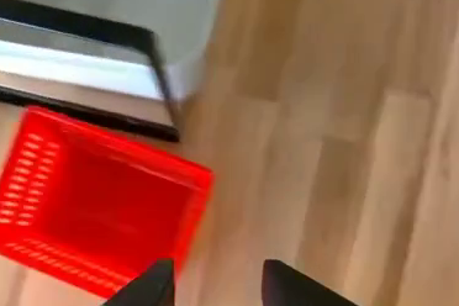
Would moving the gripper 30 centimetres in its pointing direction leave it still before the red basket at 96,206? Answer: nope
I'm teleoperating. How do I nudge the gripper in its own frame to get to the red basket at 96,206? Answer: 3.6 inches to the left, 2.4 inches down, 9.1 inches forward
